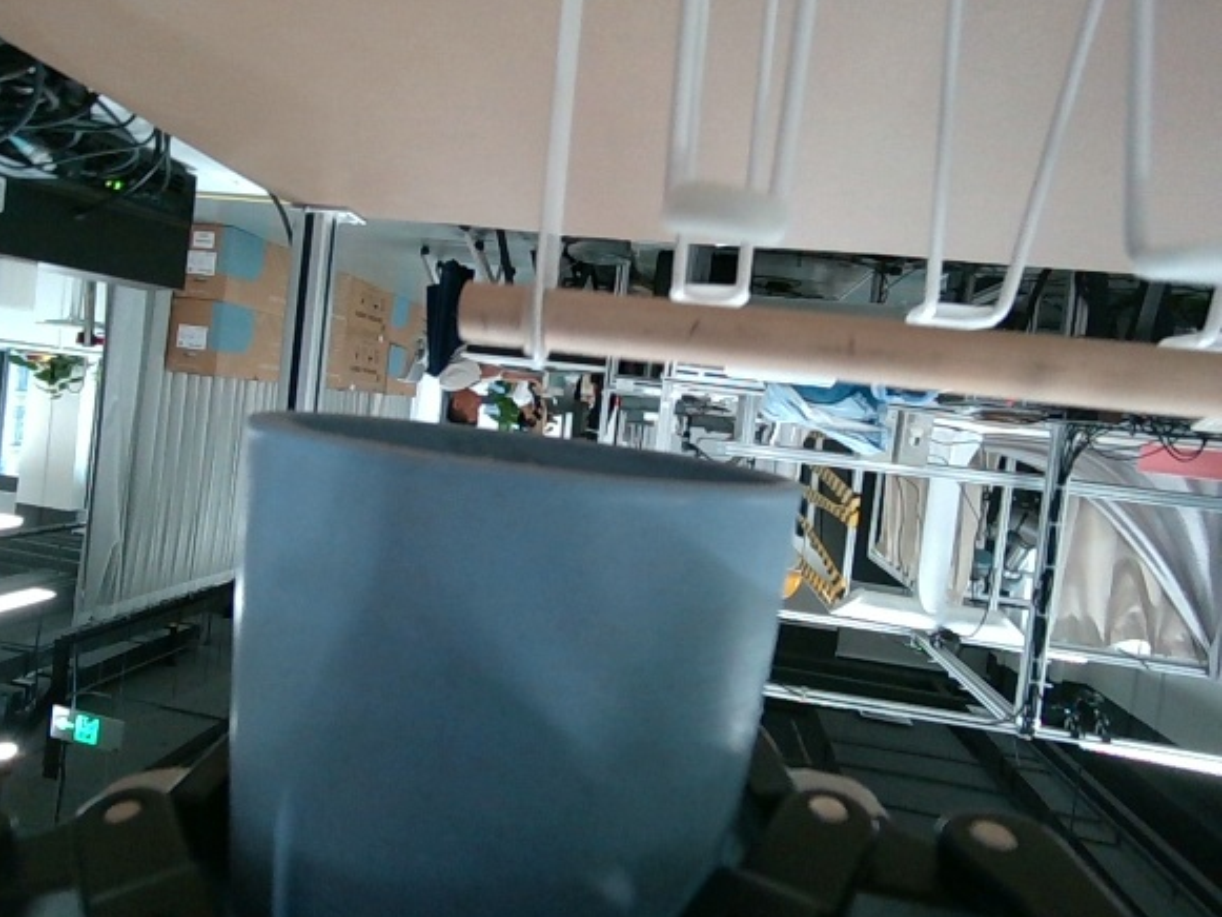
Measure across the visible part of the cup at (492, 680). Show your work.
Real size ≈ 7.4 cm
Endpoints: (231, 666), (763, 695)
Size in the image = √((763 − 231)² + (695 − 666)²) = 533 px
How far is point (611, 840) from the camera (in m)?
0.101
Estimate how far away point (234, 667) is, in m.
0.113
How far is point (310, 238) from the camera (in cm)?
90.2
